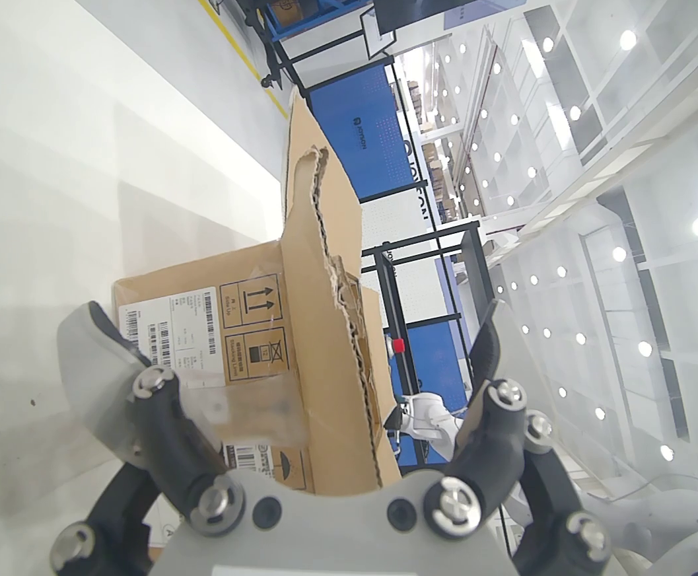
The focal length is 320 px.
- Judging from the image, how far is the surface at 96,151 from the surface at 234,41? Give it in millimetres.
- About 2632 millimetres.
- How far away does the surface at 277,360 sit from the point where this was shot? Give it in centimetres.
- I'd estimate 21.1 centimetres.
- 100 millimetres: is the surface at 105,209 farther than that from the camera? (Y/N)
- Y
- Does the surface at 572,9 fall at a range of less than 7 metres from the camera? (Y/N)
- Y
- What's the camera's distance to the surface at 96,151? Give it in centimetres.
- Looks like 25.9 centimetres.
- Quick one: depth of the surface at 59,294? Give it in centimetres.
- I'd estimate 21.1 centimetres.
